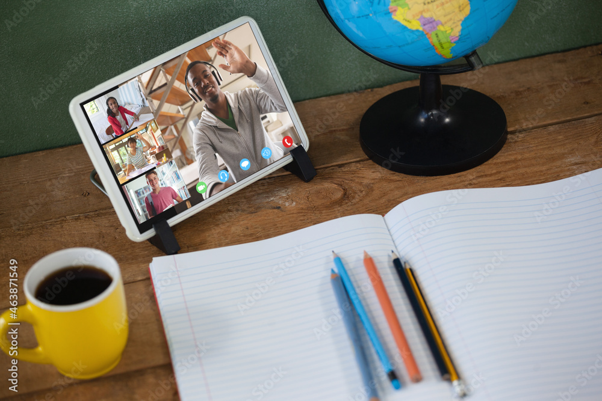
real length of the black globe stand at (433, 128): 175 mm
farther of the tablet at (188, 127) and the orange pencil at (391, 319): the tablet
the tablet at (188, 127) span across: 224 mm
